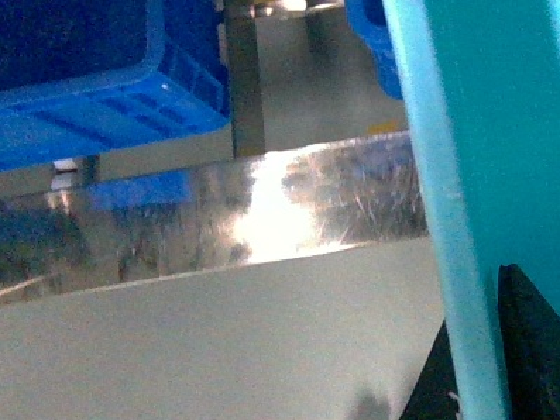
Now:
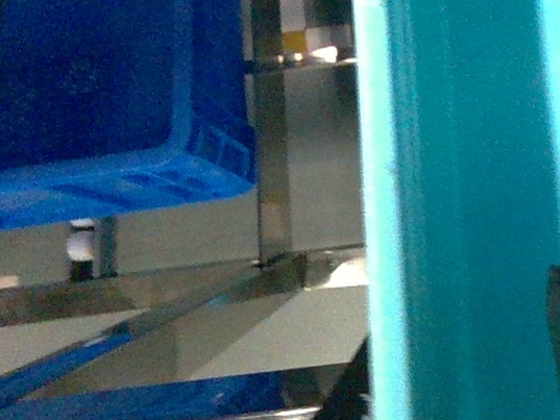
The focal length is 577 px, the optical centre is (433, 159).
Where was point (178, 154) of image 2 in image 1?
[153, 71]
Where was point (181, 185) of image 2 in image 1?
[158, 116]
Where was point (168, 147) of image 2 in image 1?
[143, 63]
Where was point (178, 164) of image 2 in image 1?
[154, 85]
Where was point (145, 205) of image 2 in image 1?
[125, 140]
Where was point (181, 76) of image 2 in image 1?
[154, 6]
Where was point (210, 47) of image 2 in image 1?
out of view
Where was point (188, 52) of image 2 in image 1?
out of view
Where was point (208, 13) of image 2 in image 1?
out of view
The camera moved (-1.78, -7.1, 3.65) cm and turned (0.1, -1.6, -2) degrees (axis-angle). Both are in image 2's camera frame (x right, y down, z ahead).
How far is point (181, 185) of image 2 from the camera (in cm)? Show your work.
In image 1: (158, 116)
Lens distortion: small
Without the rotation = (158, 116) rotated by (-0.1, 1.6, 2) degrees = (179, 108)
Shift in y = 108 − 185 = -77 px
Pixels from centre = 108 − 159 = -51 px
Depth = (focal length × move down − pixels from centre × move ahead) / shift = (577 × (-7.1) − (-51) × 3.65) / (-77) = (-4096.7 − (-186.15)) / (-77) = -3910.55 / (-77) = 50.8 cm
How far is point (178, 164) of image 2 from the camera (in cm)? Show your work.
In image 1: (154, 85)
Lens distortion: small
Without the rotation = (154, 85) rotated by (-0.1, 1.6, 2) degrees = (176, 78)
Shift in y = 78 − 164 = -86 px
Pixels from centre = 78 − 159 = -81 px
Depth = (focal length × move down − pixels from centre × move ahead) / shift = (577 × (-7.1) − (-81) × 3.65) / (-86) = (-4096.7 − (-295.65)) / (-86) = -3801.05 / (-86) = 44.2 cm
